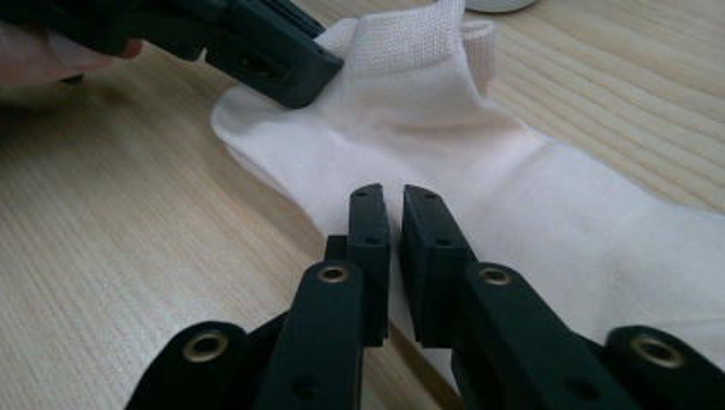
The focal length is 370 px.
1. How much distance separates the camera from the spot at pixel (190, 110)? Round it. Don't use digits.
fourteen centimetres
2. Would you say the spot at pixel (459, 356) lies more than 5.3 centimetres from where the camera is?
yes
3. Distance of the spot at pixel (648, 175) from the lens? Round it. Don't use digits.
twelve centimetres
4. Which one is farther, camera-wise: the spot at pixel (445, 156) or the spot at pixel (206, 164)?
the spot at pixel (206, 164)
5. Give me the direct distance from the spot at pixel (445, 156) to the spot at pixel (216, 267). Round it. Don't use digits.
eight centimetres
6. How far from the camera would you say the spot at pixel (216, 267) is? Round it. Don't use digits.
eleven centimetres
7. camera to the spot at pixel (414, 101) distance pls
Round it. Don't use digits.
ten centimetres
